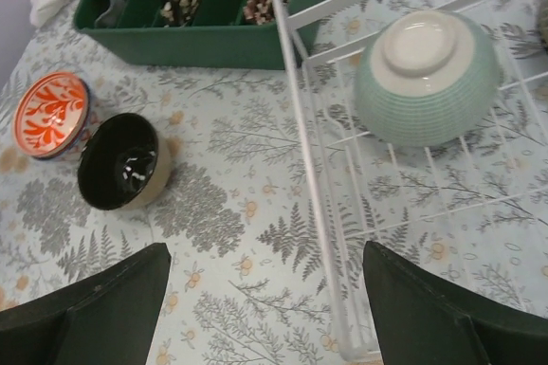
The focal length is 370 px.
If this photo were placed immediately to the left of another photo, would the orange bowl seen at (52, 111) be closer to the join than to this photo's outer edge? No
Would a small pan to the right move the teal-dotted bowl seen at (425, 90) closer to the edge of the picture? No
If the dish rack seen at (475, 208) slid sideways at a constant speed, which way, left or right, would get it out of the photo later? Left
